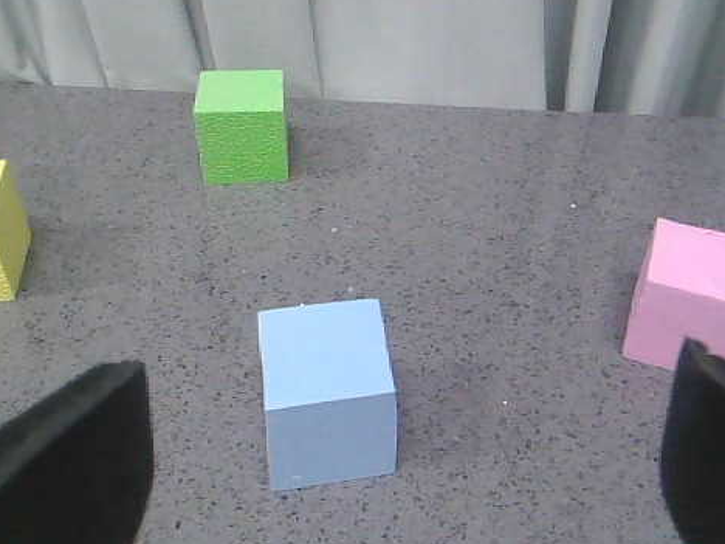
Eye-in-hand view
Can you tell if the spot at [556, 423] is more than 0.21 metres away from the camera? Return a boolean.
true
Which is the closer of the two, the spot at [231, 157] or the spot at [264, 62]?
Pretty sure it's the spot at [231, 157].
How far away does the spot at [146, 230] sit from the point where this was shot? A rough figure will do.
0.52 metres from the camera.
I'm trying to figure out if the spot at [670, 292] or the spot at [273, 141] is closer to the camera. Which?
The spot at [670, 292], I think.
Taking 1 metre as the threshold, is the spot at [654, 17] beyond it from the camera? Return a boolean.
false
